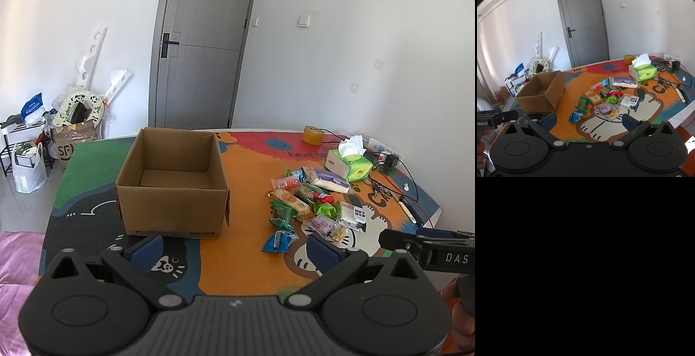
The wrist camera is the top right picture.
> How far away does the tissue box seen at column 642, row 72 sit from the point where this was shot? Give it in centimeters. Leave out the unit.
44.1
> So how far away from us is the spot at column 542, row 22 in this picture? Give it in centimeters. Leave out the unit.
154.1
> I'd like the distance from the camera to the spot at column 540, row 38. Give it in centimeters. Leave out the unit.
167.8
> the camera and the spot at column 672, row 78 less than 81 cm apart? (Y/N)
Y
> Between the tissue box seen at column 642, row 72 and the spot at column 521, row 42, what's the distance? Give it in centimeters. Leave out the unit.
224.5
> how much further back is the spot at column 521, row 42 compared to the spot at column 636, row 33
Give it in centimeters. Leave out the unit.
62.7
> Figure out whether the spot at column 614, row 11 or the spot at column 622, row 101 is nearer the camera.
spot at column 622, row 101
